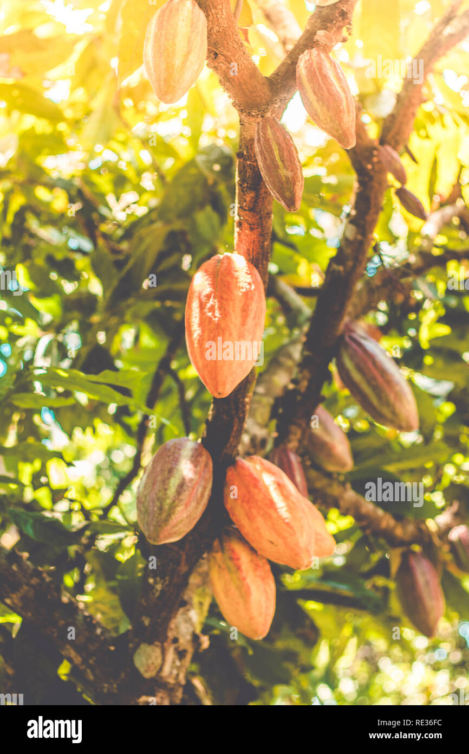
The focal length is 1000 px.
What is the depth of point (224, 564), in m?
1.448
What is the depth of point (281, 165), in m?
1.142
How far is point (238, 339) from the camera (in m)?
1.212
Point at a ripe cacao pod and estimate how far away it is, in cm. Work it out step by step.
Location: (224, 322)
Edges: (220, 397), (229, 254)
Size in the image = sqrt((229 - 220)^2 + (397 - 254)^2) = 143 px
True size ≈ 17.5 cm
Distance from the camera = focal length * true size / size in the image = 1000 * 17.5 / 143 = 122.4 cm
